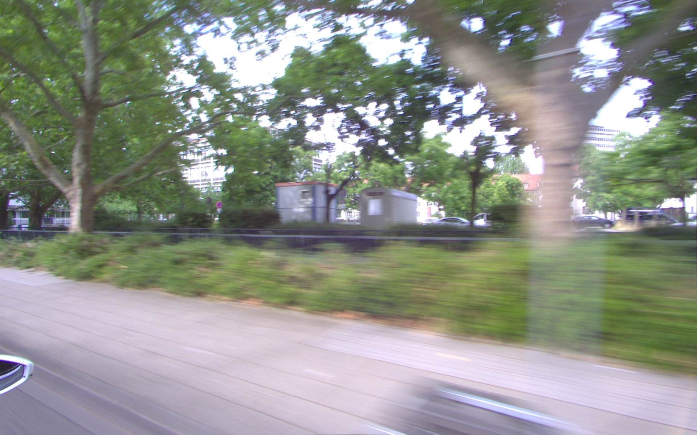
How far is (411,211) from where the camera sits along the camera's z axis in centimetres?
2087

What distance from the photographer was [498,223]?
10743 millimetres

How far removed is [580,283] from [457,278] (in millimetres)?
1239

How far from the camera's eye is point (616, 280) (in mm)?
3339

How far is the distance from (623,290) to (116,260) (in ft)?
31.0

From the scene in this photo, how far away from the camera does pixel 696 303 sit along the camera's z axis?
3271mm

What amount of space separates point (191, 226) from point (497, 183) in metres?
57.6

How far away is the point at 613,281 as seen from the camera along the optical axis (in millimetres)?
3364

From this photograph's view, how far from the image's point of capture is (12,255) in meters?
11.2

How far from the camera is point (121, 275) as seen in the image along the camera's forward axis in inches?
298

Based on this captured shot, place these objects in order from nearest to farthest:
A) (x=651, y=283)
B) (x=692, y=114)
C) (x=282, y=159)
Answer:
(x=651, y=283) → (x=692, y=114) → (x=282, y=159)

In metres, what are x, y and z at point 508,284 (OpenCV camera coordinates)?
(1.74, 0.63, 3.88)

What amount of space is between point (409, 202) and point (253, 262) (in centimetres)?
1559

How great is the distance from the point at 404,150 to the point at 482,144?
173 inches

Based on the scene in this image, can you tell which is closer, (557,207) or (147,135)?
(557,207)

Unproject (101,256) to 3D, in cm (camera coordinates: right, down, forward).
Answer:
(-587, 74, 844)

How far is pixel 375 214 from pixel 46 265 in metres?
13.8

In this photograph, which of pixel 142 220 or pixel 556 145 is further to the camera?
pixel 142 220

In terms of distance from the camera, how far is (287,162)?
2102 cm

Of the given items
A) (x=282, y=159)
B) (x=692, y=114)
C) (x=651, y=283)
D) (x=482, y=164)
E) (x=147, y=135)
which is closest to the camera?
(x=651, y=283)

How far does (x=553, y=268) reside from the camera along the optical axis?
13.0 ft

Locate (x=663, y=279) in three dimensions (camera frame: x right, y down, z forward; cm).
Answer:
(326, 55, 369)

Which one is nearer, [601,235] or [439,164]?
[601,235]
